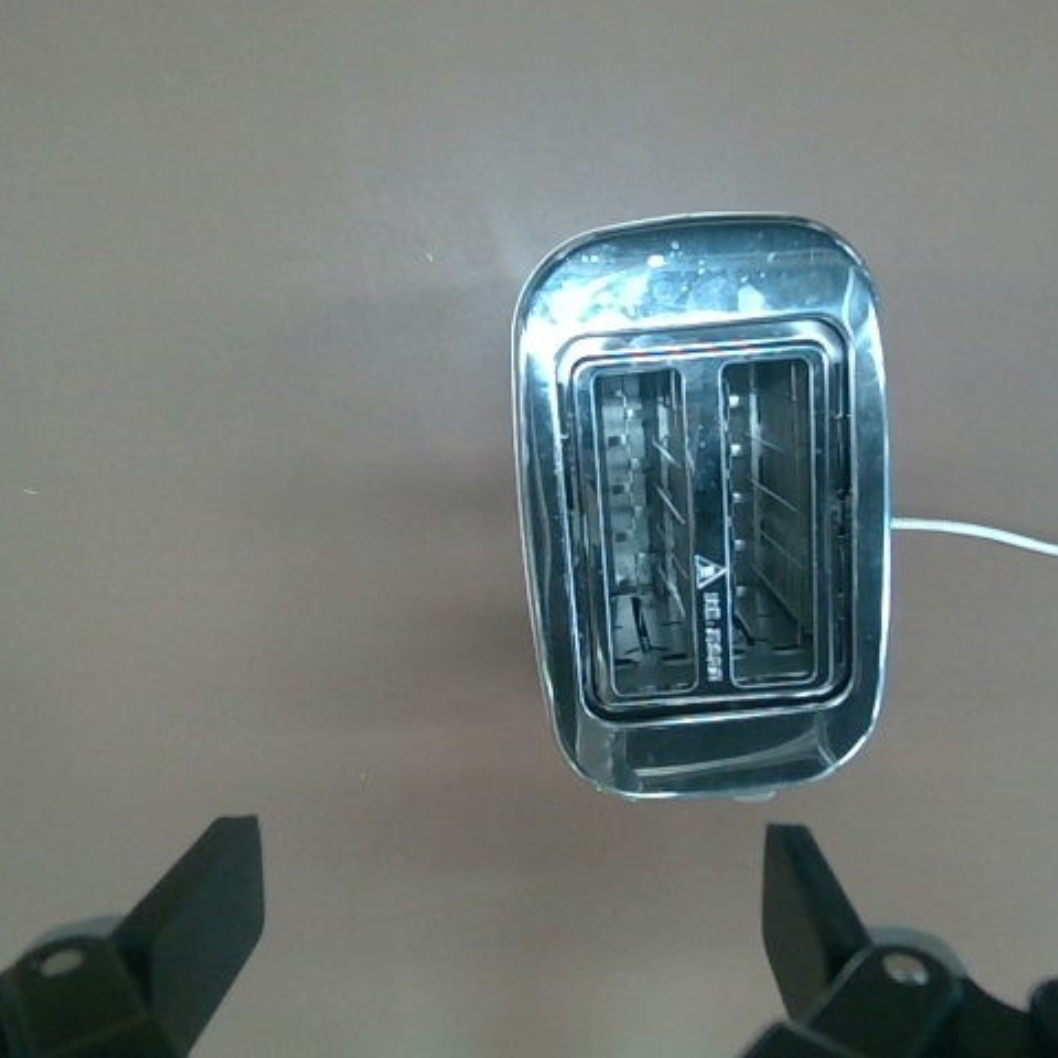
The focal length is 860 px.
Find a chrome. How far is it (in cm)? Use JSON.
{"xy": [699, 369], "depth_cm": 34.7}
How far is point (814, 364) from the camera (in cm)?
34.7
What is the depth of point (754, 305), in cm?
34.0
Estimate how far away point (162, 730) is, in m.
0.57
